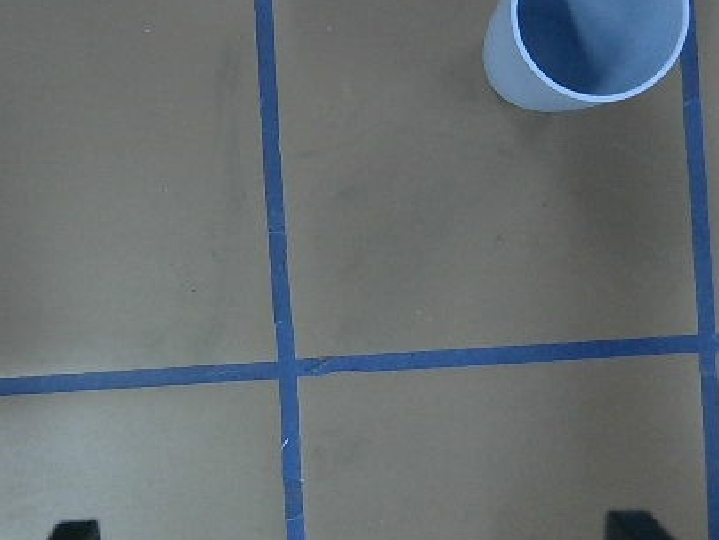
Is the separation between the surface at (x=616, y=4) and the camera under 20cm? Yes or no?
No
